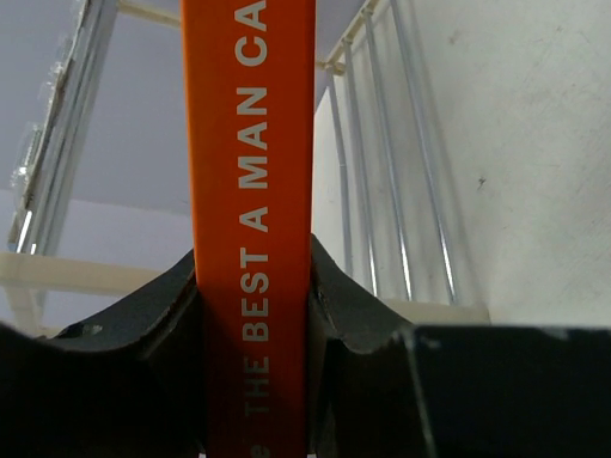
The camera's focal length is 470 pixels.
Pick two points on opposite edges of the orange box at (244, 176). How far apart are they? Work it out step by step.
True span ≈ 2.3 cm
Opposite edges: (191, 176), (310, 176)
Apparent span = 310 - 191 = 119 px
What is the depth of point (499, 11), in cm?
44.0
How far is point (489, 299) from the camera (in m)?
0.39
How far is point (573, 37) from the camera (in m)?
0.36
